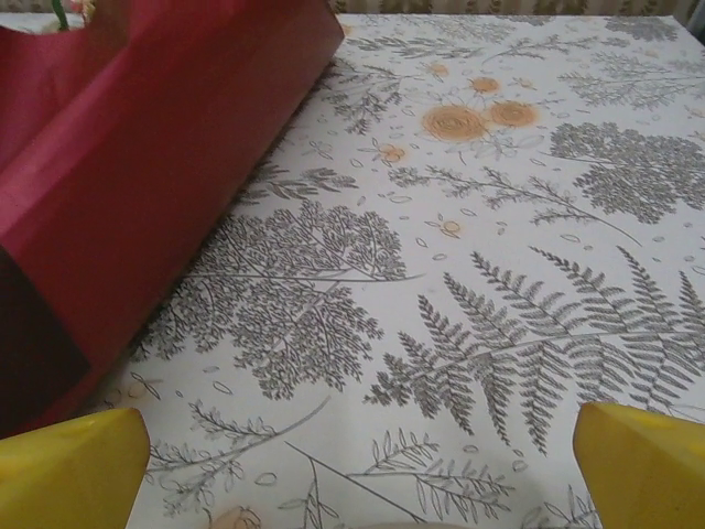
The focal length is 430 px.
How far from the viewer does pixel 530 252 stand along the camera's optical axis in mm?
208

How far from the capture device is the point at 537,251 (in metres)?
0.209

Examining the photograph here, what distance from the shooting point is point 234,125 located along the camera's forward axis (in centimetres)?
19.0

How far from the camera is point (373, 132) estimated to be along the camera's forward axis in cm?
27.1

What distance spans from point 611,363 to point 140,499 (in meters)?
0.182

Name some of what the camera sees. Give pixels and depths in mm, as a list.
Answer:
- red paper (143,165): 148 mm

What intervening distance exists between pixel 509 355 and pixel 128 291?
0.148 m

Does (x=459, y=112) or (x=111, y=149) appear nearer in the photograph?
(x=111, y=149)

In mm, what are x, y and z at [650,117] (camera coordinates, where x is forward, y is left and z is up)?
(282, -195, 97)

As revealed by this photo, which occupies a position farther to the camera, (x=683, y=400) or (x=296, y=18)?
(x=296, y=18)

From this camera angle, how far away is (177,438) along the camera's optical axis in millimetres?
154

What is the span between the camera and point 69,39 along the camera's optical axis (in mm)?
184

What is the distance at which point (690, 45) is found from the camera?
345 millimetres

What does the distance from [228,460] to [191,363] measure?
1.69 inches

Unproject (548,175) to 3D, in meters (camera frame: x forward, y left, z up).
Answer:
(0.245, -0.110, 0.051)

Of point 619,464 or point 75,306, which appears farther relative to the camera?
point 75,306

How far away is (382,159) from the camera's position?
254 mm

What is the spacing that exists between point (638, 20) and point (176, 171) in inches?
16.67
